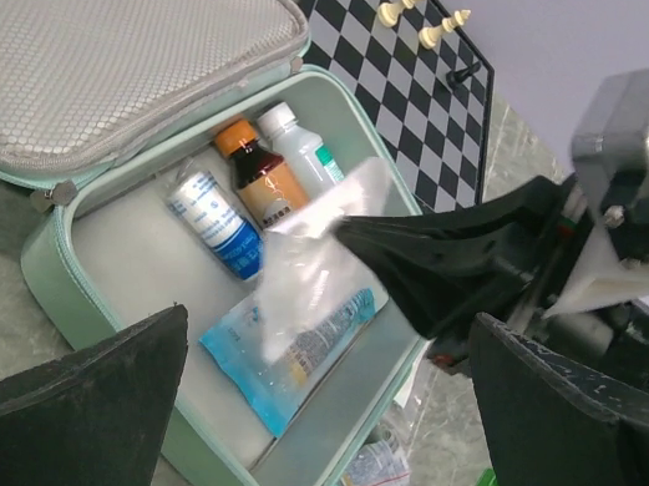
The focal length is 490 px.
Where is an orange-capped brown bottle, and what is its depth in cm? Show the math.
Location: (268, 188)
Edges: (233, 186), (282, 156)
Size in pixels = √((282 - 233)² + (186 - 156)²) = 57 px
Physical size ≈ 4.3 cm
Depth = focal length · physical size / size in pixels = 490 · 4.3 / 57 = 37.0 cm
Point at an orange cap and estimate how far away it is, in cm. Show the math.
Location: (241, 132)
Edges: (218, 147), (251, 127)
Size in pixels = √((251 - 218)² + (147 - 127)²) = 39 px
Physical size ≈ 2.8 cm
Depth = focal length · physical size / size in pixels = 490 · 2.8 / 39 = 35.2 cm
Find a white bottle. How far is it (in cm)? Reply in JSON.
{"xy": [304, 151], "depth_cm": 38.8}
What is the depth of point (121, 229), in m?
0.317
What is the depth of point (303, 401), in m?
0.387
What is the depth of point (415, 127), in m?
0.547
